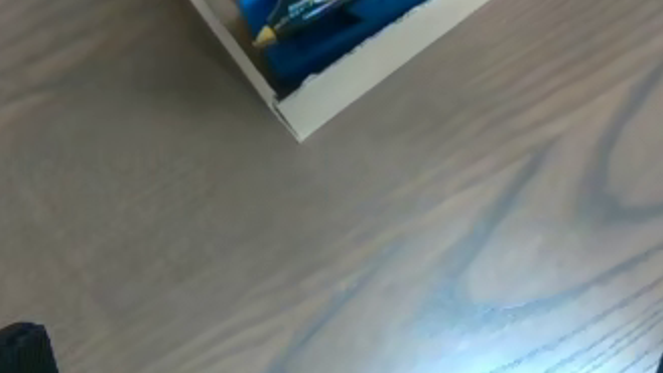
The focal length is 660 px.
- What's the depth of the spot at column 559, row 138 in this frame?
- Somewhere near 34.6 cm.
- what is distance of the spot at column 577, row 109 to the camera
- Somewhere near 34.6 cm.
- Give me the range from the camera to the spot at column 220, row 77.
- That's 36.3 cm.
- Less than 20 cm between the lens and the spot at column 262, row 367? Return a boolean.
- false
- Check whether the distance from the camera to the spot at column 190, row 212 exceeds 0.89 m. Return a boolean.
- false
